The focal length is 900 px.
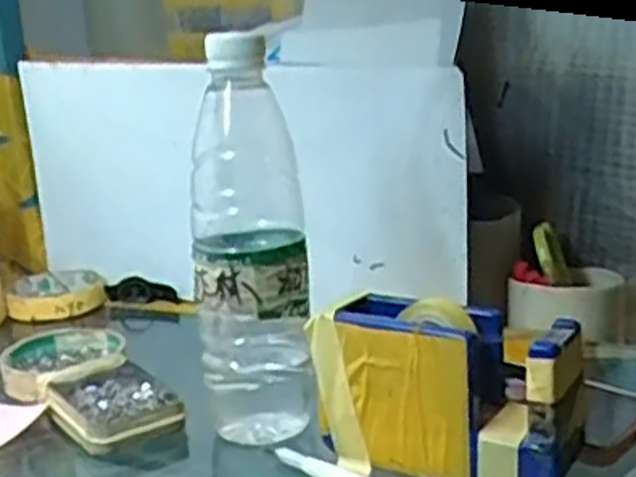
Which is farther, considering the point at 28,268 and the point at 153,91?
the point at 28,268

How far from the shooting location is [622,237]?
0.733 meters

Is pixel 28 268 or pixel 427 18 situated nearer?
pixel 427 18

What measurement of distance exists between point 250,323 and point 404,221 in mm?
204

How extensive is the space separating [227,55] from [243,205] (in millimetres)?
95

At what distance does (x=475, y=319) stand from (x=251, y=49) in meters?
0.186

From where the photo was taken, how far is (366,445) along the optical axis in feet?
1.569

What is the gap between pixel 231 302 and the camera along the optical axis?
49.6 cm

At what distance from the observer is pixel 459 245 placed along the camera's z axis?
65.4 centimetres

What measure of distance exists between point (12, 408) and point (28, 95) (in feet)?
1.140

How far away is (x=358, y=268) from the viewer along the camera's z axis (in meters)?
0.710

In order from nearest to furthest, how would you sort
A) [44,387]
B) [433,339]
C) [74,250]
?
[433,339], [44,387], [74,250]

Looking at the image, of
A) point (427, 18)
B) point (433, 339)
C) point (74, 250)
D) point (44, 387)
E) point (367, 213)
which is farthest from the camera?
point (74, 250)

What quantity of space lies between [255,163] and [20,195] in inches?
16.76

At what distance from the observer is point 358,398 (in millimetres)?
475

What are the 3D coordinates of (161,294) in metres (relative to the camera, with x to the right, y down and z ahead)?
(-0.141, 0.050, 0.808)

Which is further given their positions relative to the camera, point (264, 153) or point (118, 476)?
point (118, 476)

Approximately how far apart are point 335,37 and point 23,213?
0.370m

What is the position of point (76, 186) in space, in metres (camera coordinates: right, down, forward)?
(-0.224, -0.048, 0.830)

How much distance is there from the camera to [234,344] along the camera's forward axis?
0.509 meters

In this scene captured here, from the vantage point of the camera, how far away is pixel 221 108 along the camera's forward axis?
49.4 cm

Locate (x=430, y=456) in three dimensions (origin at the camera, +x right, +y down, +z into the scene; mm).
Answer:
(57, 111, 458)

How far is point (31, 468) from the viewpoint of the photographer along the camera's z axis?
2.706ft
